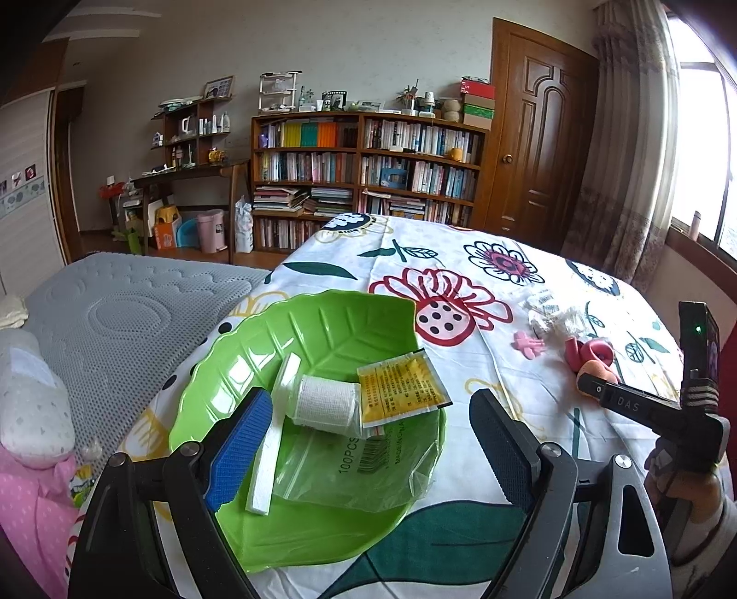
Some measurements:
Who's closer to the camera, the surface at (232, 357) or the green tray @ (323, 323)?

The surface at (232, 357) is in front.

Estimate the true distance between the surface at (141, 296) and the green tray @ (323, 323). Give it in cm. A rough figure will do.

Close to 101 cm.

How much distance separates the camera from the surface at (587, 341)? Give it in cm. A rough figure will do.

Depth: 28 cm.

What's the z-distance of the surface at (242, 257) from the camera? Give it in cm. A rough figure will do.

I'd estimate 202 cm.

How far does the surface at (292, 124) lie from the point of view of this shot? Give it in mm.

1631 mm, roughly.

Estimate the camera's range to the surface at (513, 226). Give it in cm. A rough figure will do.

Approximately 187 cm.

